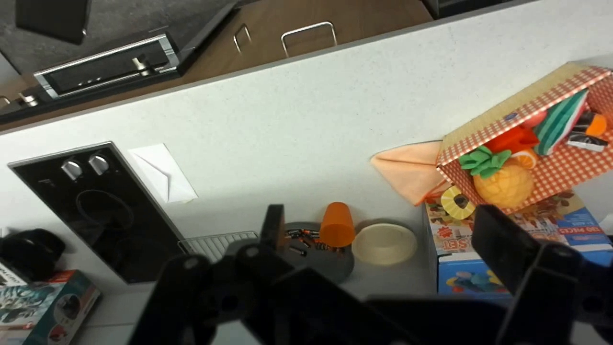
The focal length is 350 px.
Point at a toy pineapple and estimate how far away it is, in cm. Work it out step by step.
Location: (505, 185)
Edge pixels: (478, 192), (514, 158)
Size in pixels = sqrt((514 - 478)**2 + (192 - 158)**2) = 50 px
Real size ~ 8.3 cm
Distance = focal length * real size / size in pixels = 350 * 8.3 / 50 = 58.1 cm
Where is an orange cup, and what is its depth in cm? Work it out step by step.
Location: (337, 224)
Edge pixels: (337, 202), (337, 247)
Size in pixels = 247 - 202 = 45 px
Real size ~ 10.2 cm
Distance = focal length * real size / size in pixels = 350 * 10.2 / 45 = 79.3 cm
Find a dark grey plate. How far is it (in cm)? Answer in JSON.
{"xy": [330, 269], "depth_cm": 94.9}
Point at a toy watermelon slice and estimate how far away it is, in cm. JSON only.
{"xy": [558, 121], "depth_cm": 57.7}
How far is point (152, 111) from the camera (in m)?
0.711
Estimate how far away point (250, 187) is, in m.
0.814
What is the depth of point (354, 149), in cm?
72.0
